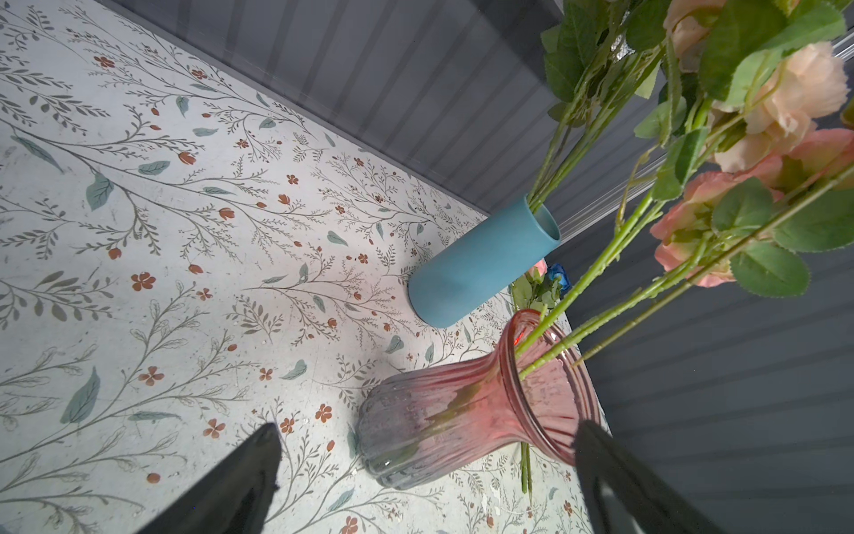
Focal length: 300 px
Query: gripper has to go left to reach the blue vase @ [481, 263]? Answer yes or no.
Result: No
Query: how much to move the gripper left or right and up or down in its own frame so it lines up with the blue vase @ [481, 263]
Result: Right by 7 cm, then down by 8 cm
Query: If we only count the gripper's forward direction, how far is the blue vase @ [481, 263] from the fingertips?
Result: 27 cm
